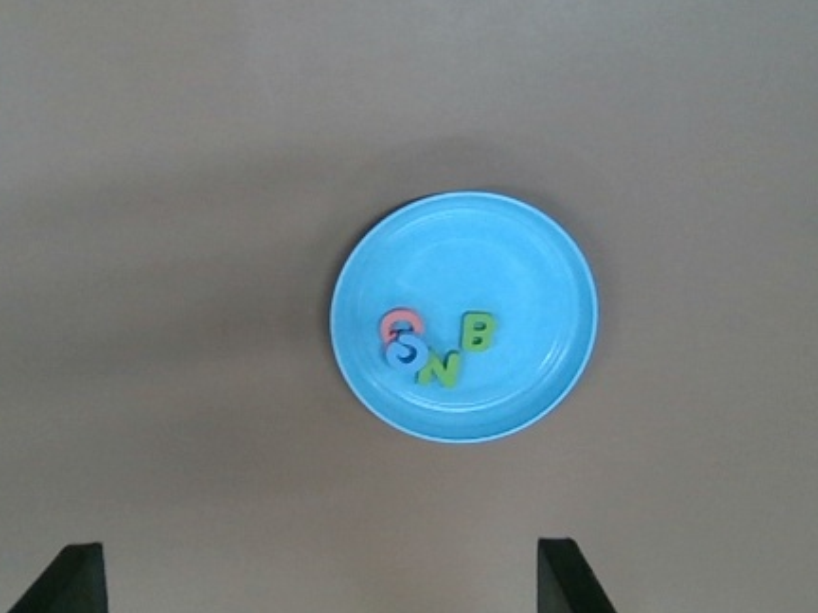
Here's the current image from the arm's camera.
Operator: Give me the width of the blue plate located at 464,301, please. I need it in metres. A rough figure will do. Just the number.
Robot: 0.20
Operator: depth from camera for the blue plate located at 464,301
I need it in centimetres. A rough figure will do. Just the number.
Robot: 56
